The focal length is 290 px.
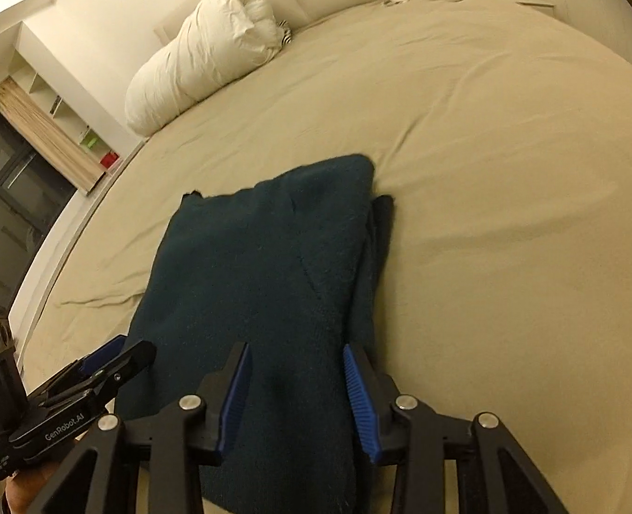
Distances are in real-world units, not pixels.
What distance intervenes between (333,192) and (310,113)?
0.249m

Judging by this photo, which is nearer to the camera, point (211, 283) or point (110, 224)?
point (211, 283)

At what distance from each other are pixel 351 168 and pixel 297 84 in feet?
1.493

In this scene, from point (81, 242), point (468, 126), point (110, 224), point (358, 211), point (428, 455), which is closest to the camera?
point (428, 455)

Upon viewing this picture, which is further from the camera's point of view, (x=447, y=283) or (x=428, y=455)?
(x=447, y=283)

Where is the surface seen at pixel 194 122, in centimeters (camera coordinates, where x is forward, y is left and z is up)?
(84.5, 40.7, 46.8)

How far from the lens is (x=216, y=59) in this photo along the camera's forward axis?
907mm

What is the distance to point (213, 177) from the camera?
1.390ft

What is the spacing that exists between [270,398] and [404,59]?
1.666ft

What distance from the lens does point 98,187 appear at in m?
2.073

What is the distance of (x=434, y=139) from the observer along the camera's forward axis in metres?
0.233

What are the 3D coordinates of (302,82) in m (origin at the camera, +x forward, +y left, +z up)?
(0.534, 0.022, 0.375)

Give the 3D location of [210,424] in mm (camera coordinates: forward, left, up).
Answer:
(67, 29, -47)

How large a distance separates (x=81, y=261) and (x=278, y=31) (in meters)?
1.342

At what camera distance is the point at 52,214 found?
6.395ft

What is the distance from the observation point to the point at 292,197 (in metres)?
0.227

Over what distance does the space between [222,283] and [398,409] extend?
0.525 feet

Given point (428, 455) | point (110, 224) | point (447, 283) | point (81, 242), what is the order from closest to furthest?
point (428, 455) < point (447, 283) < point (110, 224) < point (81, 242)

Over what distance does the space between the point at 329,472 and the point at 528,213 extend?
0.191 metres

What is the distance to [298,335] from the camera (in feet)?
0.493

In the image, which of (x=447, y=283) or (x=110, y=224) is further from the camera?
(x=110, y=224)

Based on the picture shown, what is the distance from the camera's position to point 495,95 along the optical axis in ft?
0.770

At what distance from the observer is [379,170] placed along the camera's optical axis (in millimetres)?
240
